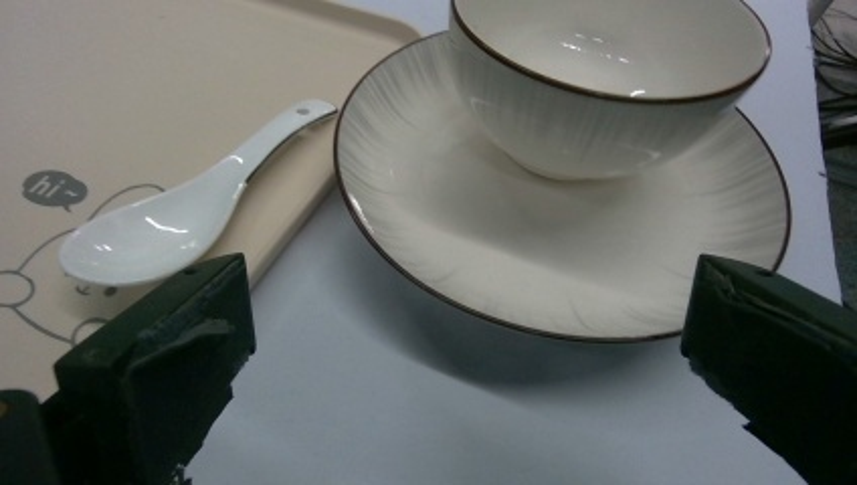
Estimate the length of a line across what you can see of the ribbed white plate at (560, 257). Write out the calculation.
True size: about 17.2 cm
Edges: (335, 143), (779, 260)
Size in pixels = sqrt((779 - 335)^2 + (260 - 143)^2) = 459 px
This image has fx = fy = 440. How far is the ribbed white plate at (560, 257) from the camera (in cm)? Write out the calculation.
Depth = focal length * true size / size in pixels = 440 * 17.2 / 459 = 16.5 cm
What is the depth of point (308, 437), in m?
0.143
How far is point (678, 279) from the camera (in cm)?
17.0
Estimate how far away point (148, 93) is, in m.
0.237
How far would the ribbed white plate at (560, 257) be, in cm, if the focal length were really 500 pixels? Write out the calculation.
Depth = focal length * true size / size in pixels = 500 * 17.2 / 459 = 18.7 cm
